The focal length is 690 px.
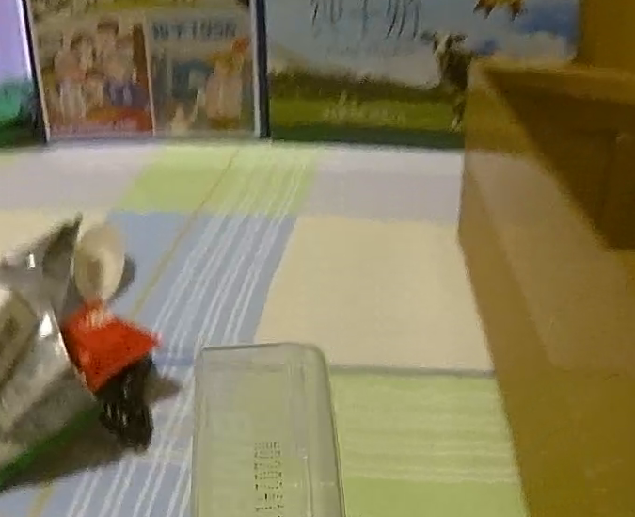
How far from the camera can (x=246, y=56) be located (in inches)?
24.17

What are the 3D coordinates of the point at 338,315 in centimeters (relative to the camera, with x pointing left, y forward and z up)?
(-1.2, 41.1, -3.3)

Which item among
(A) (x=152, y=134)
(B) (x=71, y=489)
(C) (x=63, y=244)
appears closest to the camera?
(B) (x=71, y=489)

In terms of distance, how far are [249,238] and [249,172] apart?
116mm

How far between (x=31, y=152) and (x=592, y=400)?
59.5 cm

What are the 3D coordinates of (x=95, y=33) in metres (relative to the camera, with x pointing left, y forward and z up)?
(0.199, 0.607, 0.213)

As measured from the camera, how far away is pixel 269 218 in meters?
0.52

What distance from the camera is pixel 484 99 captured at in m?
0.38

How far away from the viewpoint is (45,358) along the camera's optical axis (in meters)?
0.30

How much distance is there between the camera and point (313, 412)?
13.0cm

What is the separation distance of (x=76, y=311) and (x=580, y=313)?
258 millimetres

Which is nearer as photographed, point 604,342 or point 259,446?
point 259,446

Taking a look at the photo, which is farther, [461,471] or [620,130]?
[620,130]

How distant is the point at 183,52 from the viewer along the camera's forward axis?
0.61 m

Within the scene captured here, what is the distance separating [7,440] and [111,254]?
182 mm

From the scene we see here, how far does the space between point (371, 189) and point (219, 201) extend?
120 mm

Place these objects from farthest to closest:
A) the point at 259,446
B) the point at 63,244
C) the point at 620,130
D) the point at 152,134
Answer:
1. the point at 152,134
2. the point at 620,130
3. the point at 63,244
4. the point at 259,446

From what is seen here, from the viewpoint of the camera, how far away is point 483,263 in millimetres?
395

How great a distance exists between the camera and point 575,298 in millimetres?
229

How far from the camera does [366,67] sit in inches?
23.91

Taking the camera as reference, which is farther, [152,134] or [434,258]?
[152,134]

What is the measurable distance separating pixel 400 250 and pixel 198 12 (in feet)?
0.96

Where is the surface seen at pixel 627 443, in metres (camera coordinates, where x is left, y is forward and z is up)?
(-0.087, 0.177, -0.048)
